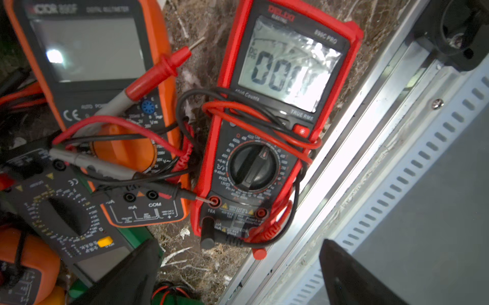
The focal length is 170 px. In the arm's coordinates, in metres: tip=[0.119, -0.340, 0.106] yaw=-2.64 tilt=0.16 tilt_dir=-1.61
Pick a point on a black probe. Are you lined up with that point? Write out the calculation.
Black probe: pixel (169, 188)
Spot straight below the gripper: (234, 202)
Error right in the picture: about -0.048 m
Error up in the picture: about 0.013 m
Picture right, in the arm's axes = (cos(yaw), sin(yaw)) = (cos(-2.64), sin(-2.64)) = (-0.877, -0.481)
Picture up, in the arm's axes = (-sin(yaw), cos(yaw)) = (0.481, -0.877)
Move = error right * picture right + error up * picture up = -0.048 * (-0.877, -0.481) + 0.013 * (0.481, -0.877) = (0.048, 0.012) m
New position = tip + move = (0.119, -0.340) + (0.048, 0.012) = (0.167, -0.328) m
Length of the move = sqrt(0.048^2 + 0.012^2) = 0.049 m
Lined up (within 0.02 m)? 0.049 >= 0.02, so no
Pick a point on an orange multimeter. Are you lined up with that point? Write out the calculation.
Orange multimeter: pixel (105, 105)
Spot straight below the gripper: (234, 202)
Error right in the picture: about -0.079 m
Error up in the picture: about 0.071 m
Picture right, in the arm's axes = (cos(yaw), sin(yaw)) = (cos(-2.64), sin(-2.64)) = (-0.877, -0.481)
Picture up, in the arm's axes = (-sin(yaw), cos(yaw)) = (0.481, -0.877)
Move = error right * picture right + error up * picture up = -0.079 * (-0.877, -0.481) + 0.071 * (0.481, -0.877) = (0.103, -0.024) m
New position = tip + move = (0.119, -0.340) + (0.103, -0.024) = (0.222, -0.364) m
Length of the move = sqrt(0.103^2 + (-0.024)^2) = 0.106 m
Lined up (within 0.02 m)? 0.106 >= 0.02, so no
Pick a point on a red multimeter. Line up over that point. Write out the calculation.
Red multimeter: pixel (264, 127)
Spot straight below the gripper: (234, 202)
Error right in the picture: about 0.020 m
Error up in the picture: about 0.056 m
Picture right, in the arm's axes = (cos(yaw), sin(yaw)) = (cos(-2.64), sin(-2.64)) = (-0.877, -0.481)
Picture up, in the arm's axes = (-sin(yaw), cos(yaw)) = (0.481, -0.877)
Move = error right * picture right + error up * picture up = 0.020 * (-0.877, -0.481) + 0.056 * (0.481, -0.877) = (0.009, -0.059) m
New position = tip + move = (0.119, -0.340) + (0.009, -0.059) = (0.128, -0.399) m
Length of the move = sqrt(0.009^2 + (-0.059)^2) = 0.060 m
Lined up to begin with (within 0.02 m)? 0.060 >= 0.02, so no
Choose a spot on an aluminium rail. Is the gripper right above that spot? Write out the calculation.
Aluminium rail: pixel (343, 158)
Spot straight below the gripper: (234, 202)
Error right in the picture: about 0.124 m
Error up in the picture: about 0.010 m
Picture right, in the arm's axes = (cos(yaw), sin(yaw)) = (cos(-2.64), sin(-2.64)) = (-0.877, -0.481)
Picture up, in the arm's axes = (-sin(yaw), cos(yaw)) = (0.481, -0.877)
Move = error right * picture right + error up * picture up = 0.124 * (-0.877, -0.481) + 0.010 * (0.481, -0.877) = (-0.104, -0.068) m
New position = tip + move = (0.119, -0.340) + (-0.104, -0.068) = (0.015, -0.408) m
Length of the move = sqrt((-0.104)^2 + (-0.068)^2) = 0.124 m
Lined up (within 0.02 m)? 0.124 >= 0.02, so no
